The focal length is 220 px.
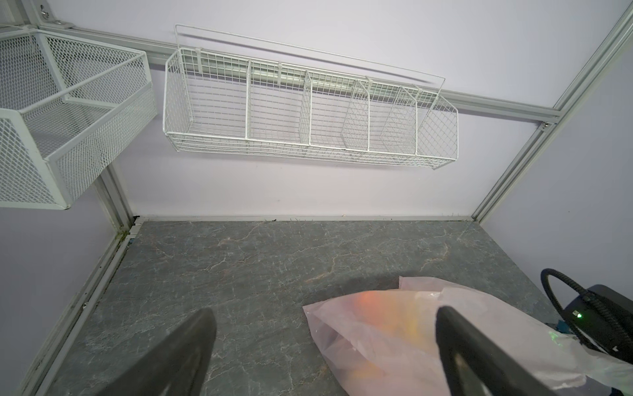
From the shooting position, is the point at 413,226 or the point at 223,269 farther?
the point at 413,226

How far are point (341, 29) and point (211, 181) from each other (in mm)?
445

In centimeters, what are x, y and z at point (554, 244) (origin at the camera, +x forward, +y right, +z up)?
(64.3, 68.6, -13.5)

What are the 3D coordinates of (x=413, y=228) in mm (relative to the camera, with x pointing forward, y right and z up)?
(746, 321, -105)

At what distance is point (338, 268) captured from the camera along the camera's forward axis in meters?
0.573

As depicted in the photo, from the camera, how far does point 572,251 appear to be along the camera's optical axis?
60.8 centimetres

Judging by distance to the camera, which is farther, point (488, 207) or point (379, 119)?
point (488, 207)

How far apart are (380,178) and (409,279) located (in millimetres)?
279

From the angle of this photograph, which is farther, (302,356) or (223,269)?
(223,269)

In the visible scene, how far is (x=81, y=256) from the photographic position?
45.6 cm

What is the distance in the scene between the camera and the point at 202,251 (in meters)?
0.537

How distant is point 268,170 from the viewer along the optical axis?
0.595 meters

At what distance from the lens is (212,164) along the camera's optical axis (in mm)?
553

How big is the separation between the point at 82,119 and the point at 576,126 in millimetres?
1136

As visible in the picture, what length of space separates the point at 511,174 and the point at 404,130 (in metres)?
0.448

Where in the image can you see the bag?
(376, 329)

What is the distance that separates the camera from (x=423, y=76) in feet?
1.694

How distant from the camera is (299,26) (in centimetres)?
41.9
